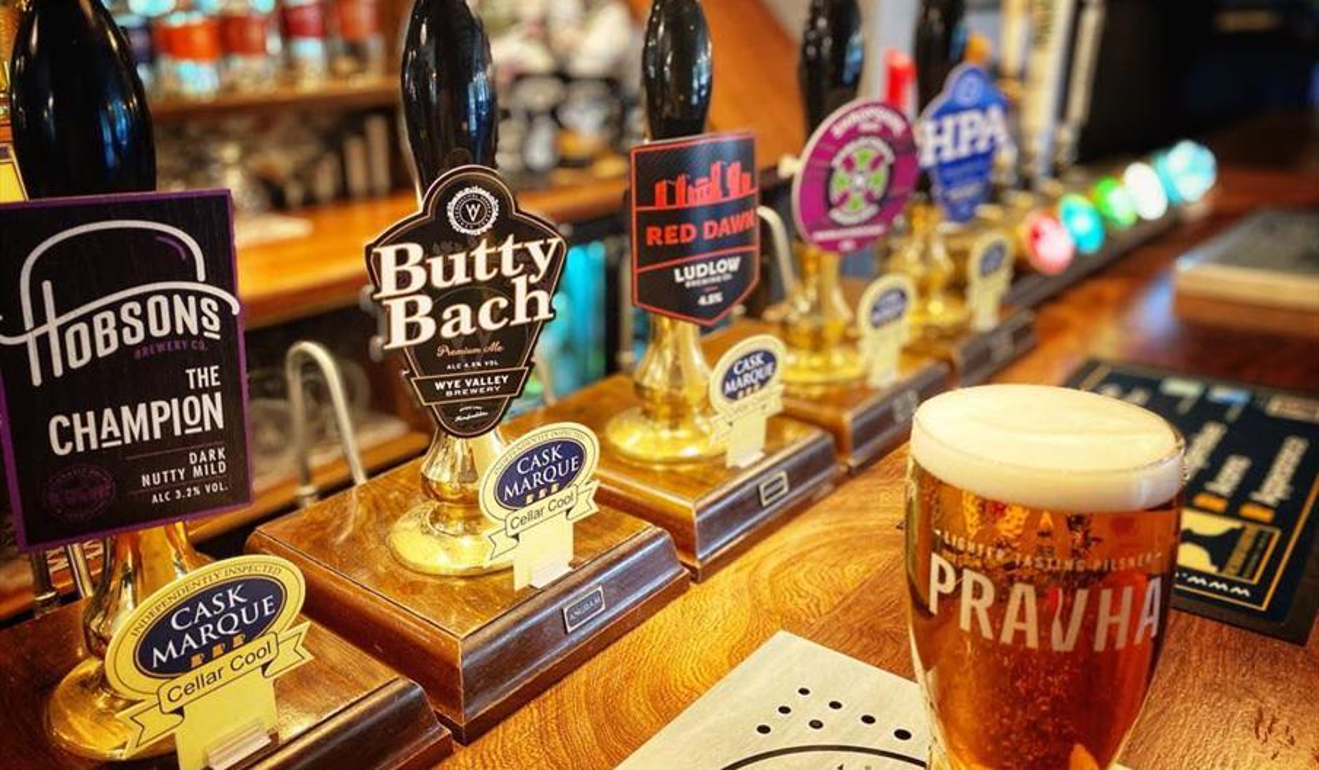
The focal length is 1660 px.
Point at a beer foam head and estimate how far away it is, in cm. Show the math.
Pixel: (1049, 446)
Edge pixels: (912, 429), (1181, 464)
Span in the image = sqrt((1181 - 912)**2 + (464 - 429)**2) = 271 px
Real span ~ 9.4 cm
Depth = focal length * real span / span in the image = 1660 * 9.4 / 271 = 57.6 cm
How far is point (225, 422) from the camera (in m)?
0.657
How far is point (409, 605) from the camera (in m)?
0.730
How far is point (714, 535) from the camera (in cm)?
83.3
